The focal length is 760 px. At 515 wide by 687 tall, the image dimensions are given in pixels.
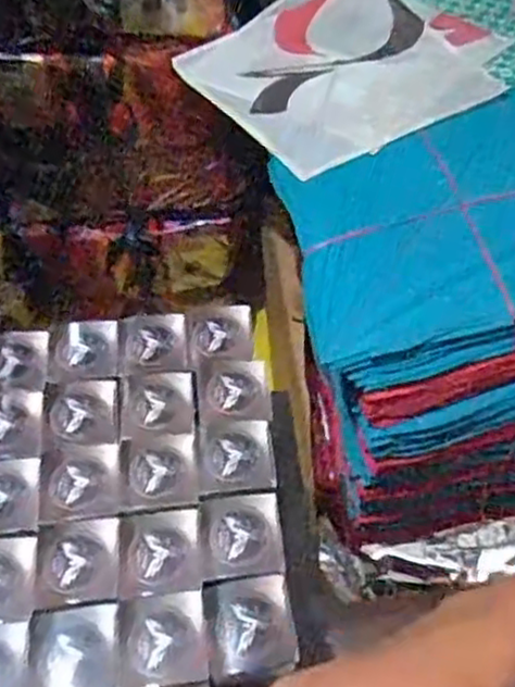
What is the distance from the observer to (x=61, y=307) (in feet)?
5.150

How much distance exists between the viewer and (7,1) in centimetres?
104.0

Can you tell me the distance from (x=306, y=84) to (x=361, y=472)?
0.499 metres

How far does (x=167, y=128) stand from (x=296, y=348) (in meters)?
0.456

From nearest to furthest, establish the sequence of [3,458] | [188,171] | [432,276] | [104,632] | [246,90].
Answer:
[104,632]
[3,458]
[432,276]
[246,90]
[188,171]

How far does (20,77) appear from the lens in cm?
116.9

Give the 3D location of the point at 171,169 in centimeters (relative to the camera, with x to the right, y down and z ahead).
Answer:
(-14.9, -30.2, 130.8)

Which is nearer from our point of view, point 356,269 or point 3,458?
point 3,458

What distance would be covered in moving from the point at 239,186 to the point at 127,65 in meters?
0.296

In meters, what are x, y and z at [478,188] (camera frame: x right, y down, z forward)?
(0.293, -0.205, 0.988)

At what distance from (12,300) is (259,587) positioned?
3.781ft

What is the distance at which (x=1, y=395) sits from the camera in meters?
0.639

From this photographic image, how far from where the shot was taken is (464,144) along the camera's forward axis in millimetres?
963

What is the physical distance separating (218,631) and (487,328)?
0.410m

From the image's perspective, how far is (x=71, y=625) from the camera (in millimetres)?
542

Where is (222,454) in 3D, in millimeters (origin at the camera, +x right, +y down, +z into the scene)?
(-27, 87, 608)

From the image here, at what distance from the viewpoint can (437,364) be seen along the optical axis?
0.781 metres

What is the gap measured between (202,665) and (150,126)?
91.3 cm

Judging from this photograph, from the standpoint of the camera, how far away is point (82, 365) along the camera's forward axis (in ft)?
2.157

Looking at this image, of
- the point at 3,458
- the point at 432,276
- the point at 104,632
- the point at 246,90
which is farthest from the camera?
the point at 246,90

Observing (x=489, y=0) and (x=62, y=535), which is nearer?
(x=62, y=535)

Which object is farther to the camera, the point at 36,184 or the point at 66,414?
the point at 36,184

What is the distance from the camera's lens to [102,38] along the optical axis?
1.067m
